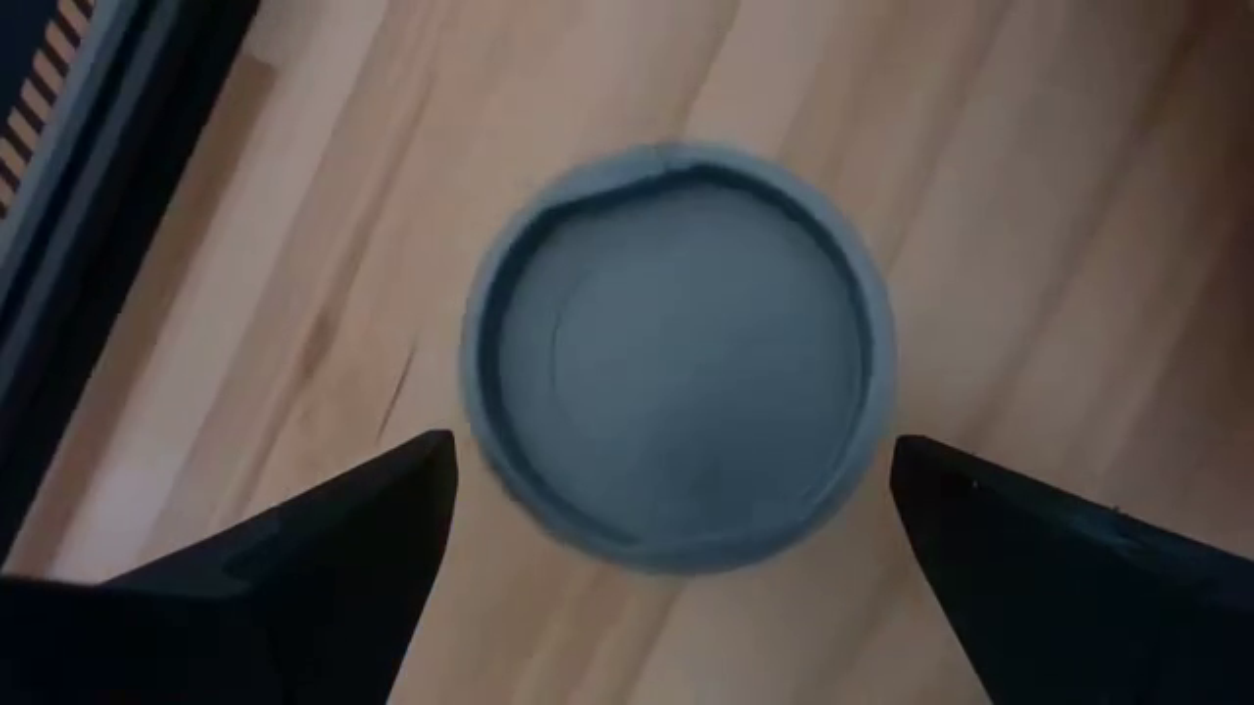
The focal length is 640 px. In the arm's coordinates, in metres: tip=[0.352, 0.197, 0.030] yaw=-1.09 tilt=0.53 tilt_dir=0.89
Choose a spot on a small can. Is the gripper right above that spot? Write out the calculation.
Small can: at (675, 353)
Going straight down, the gripper lands at: (690, 470)
Offset right in the image: about 0.001 m
Offset up in the image: about 0.019 m
Image right, in the arm's axes = (cos(yaw), sin(yaw)) = (cos(-1.09), sin(-1.09)) = (0.462, -0.887)
Image up, in the arm's axes = (-sin(yaw), cos(yaw)) = (0.887, 0.462)
Move = offset right * image right + offset up * image up = 0.001 * (0.462, -0.887) + 0.019 * (0.887, 0.462) = (0.017, 0.008) m
Target = tip + move = (0.352, 0.197) + (0.017, 0.008) = (0.369, 0.205) m
Distance to move = sqrt(0.017^2 + 0.008^2) = 0.019 m
Lined up (within 0.02 m)? 0.019 < 0.02, so yes
